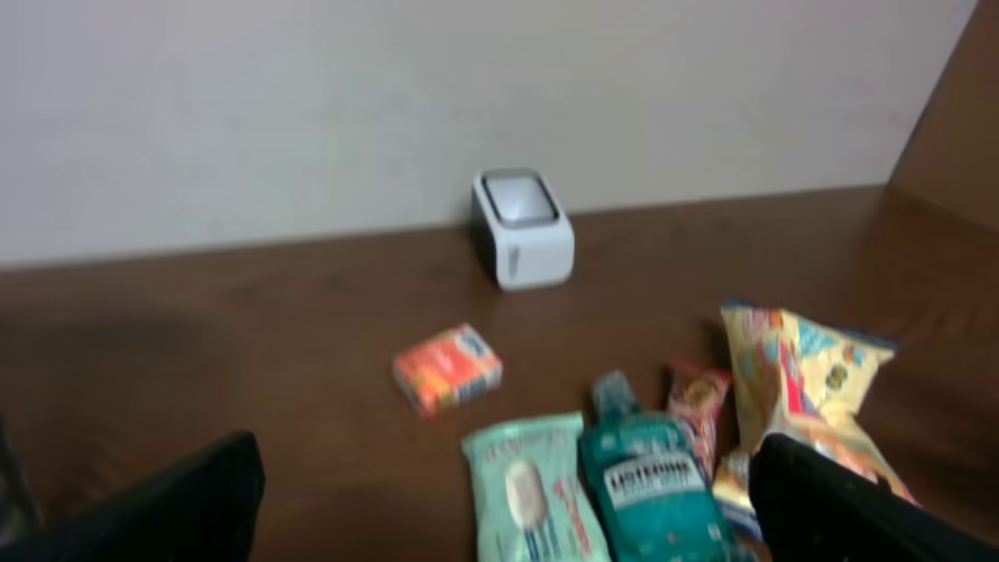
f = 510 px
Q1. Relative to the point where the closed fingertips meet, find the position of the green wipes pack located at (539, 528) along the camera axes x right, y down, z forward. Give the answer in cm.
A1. (2.2, 10.5, 18.9)

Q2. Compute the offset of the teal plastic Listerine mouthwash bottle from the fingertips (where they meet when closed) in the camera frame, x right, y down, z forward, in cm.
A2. (9.4, 10.5, 19.5)

